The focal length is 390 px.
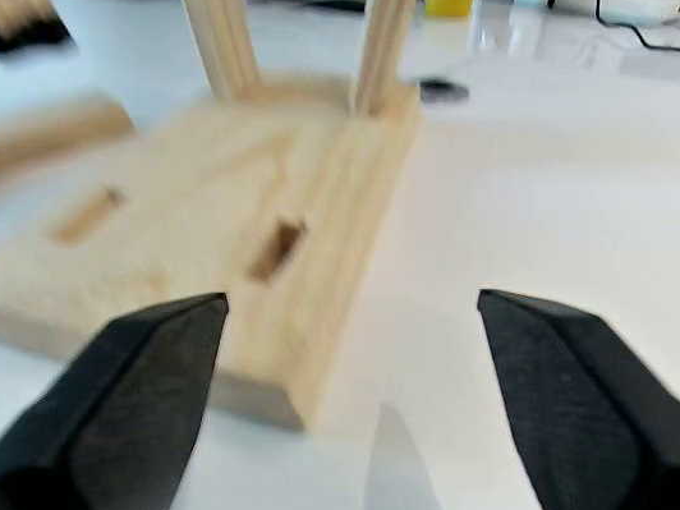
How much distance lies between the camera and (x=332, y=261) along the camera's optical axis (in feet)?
0.469

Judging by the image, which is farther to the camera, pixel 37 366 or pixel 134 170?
pixel 134 170

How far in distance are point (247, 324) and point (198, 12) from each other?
178 mm

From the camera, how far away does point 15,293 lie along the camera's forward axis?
0.133 metres

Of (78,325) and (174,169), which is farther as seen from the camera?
(174,169)

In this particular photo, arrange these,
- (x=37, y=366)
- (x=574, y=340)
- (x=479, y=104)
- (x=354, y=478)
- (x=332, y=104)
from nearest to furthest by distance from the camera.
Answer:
(x=574, y=340)
(x=354, y=478)
(x=37, y=366)
(x=332, y=104)
(x=479, y=104)

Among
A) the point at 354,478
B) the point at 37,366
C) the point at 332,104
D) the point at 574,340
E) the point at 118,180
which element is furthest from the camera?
the point at 332,104

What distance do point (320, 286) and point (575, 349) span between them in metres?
0.085

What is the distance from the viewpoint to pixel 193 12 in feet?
0.697

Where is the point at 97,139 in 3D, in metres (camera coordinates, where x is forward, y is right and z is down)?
(0.271, -0.164, -0.077)

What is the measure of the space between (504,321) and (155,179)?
164 mm

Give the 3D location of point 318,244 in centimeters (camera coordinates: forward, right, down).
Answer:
(15.0, -0.8, -0.4)

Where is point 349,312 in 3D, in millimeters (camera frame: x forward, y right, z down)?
(150, 4, 23)

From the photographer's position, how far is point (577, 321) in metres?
0.067

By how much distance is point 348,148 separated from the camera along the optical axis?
0.204 m

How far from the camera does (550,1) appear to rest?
62.3 centimetres

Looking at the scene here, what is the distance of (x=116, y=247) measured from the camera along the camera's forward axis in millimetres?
149

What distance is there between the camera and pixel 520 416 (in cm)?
7.8

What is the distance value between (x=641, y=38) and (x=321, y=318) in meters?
0.587

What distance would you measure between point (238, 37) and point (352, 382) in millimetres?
211

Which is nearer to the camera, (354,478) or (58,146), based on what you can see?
(354,478)

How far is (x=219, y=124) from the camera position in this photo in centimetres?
22.7
